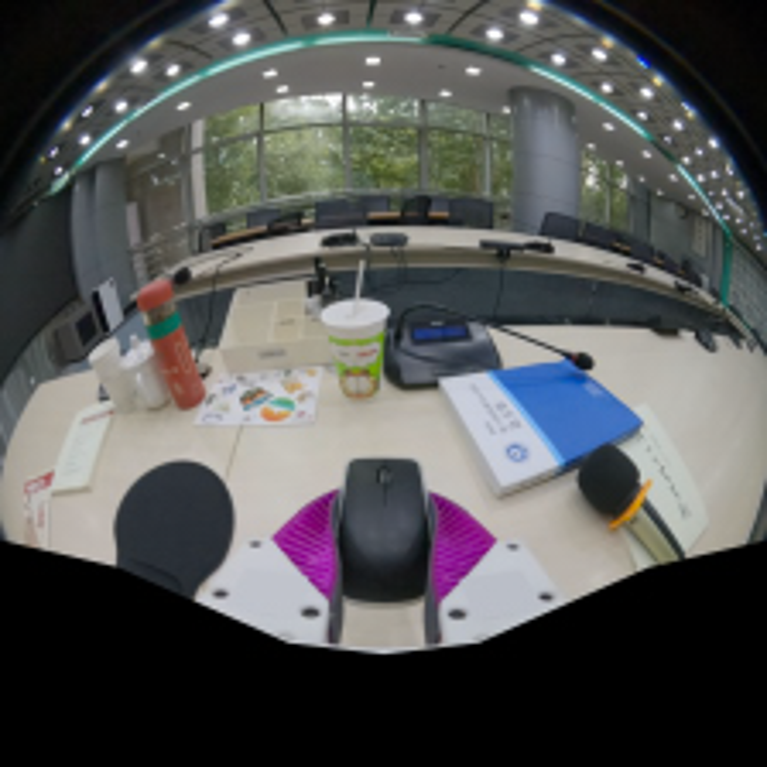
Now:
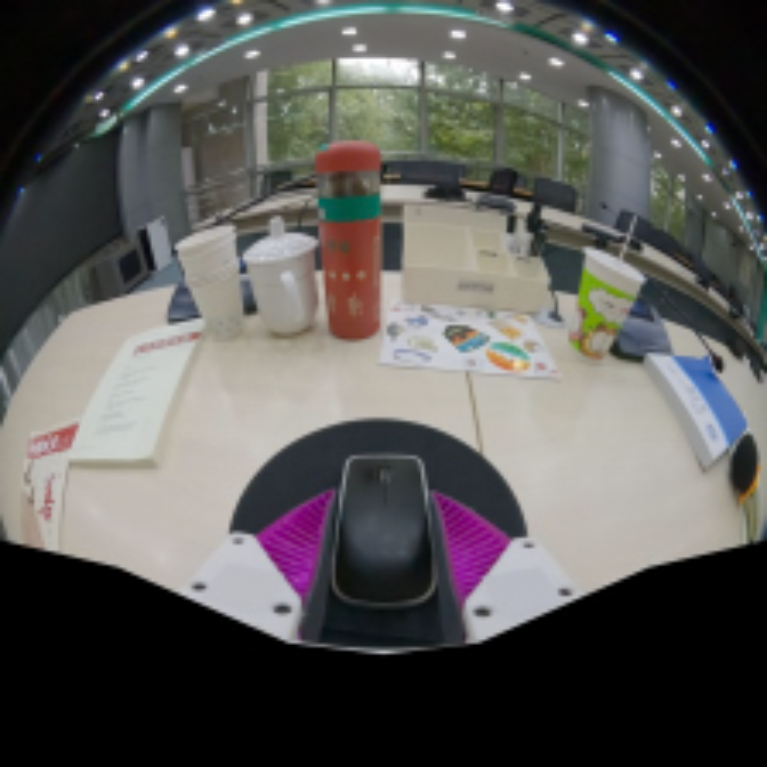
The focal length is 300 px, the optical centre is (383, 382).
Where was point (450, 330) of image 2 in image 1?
[246, 393]
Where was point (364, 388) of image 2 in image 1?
[181, 442]
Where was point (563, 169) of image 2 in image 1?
[493, 182]
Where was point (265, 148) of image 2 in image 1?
[203, 201]
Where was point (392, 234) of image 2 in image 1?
hidden
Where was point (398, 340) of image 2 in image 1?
[210, 407]
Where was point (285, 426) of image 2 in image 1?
[142, 466]
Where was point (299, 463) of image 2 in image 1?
[142, 485]
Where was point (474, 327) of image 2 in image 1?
[265, 388]
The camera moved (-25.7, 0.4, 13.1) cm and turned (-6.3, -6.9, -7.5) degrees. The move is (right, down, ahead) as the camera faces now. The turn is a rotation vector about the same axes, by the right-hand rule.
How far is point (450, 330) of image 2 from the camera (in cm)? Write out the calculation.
Same point in image 1: (246, 393)
Lens distortion: too large to triangulate
Depth by eye ≈ 36.9 cm
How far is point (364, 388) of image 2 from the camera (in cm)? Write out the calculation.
Same point in image 1: (181, 442)
Lens distortion: too large to triangulate
Depth by eye ≈ 29.4 cm
